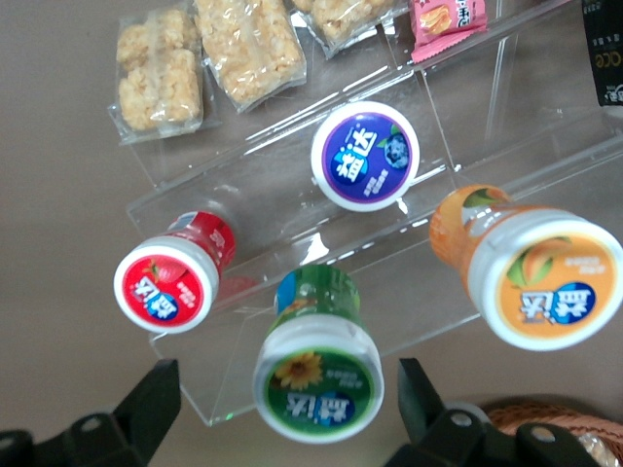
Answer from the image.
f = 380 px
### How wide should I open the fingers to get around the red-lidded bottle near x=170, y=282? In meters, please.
Best guess: 0.053 m.

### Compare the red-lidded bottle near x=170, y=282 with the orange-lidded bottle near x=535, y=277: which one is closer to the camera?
The orange-lidded bottle is nearer.

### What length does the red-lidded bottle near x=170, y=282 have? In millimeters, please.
I'd say 90 mm.

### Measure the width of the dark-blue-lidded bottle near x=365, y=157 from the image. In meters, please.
Around 0.054 m across.

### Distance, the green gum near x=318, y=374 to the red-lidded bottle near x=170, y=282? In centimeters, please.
They're about 10.3 cm apart.

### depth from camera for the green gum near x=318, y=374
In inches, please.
Looks like 6.0 in.

